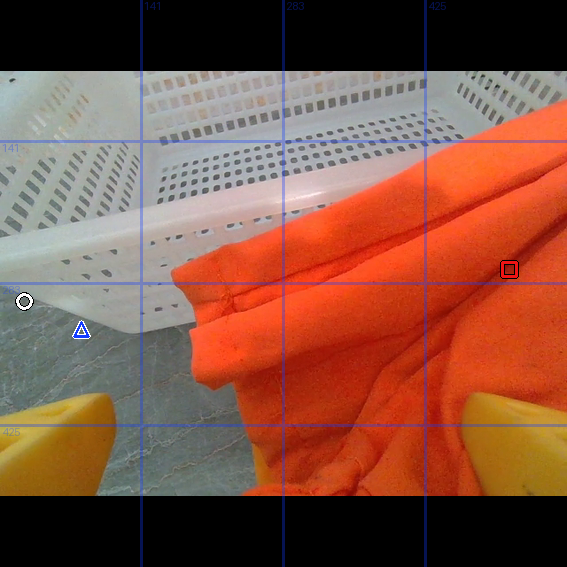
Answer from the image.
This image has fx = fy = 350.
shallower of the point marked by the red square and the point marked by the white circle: the point marked by the red square
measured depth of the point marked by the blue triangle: 217 mm
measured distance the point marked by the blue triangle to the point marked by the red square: 229 mm
